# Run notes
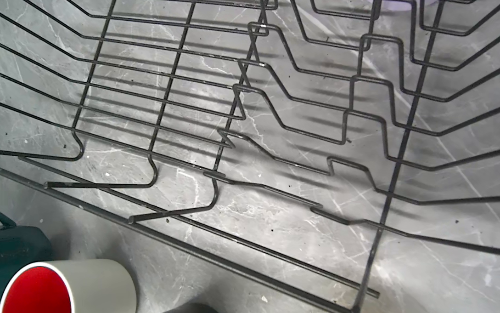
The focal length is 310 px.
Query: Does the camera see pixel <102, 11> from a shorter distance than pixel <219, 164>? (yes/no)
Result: no
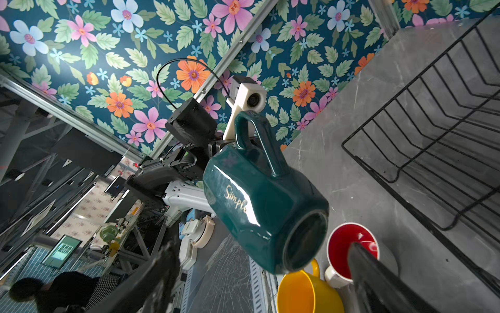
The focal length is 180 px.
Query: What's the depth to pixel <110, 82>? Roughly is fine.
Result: around 62 cm
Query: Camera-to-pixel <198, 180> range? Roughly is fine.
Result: around 36 cm
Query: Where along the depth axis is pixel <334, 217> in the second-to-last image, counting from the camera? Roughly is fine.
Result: around 26 cm
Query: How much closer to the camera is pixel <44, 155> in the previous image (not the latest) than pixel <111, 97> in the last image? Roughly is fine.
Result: 25 cm
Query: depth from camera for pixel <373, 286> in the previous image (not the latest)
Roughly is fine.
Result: around 24 cm
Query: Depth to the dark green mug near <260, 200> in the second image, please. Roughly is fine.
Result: around 12 cm
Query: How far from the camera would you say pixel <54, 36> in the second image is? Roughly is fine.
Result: around 55 cm
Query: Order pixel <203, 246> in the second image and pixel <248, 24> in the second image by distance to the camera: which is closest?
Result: pixel <248, 24> in the second image
